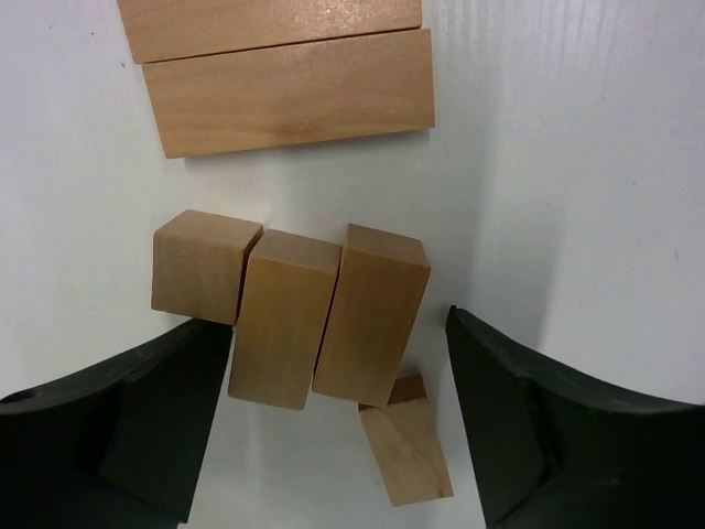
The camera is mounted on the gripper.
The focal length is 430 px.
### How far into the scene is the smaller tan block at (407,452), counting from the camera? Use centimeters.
15.9 centimeters

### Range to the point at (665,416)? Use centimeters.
4.5 centimeters

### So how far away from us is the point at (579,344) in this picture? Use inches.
6.1 inches

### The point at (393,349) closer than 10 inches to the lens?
yes

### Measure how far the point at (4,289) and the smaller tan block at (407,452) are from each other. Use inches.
6.1 inches

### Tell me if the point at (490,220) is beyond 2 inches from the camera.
yes

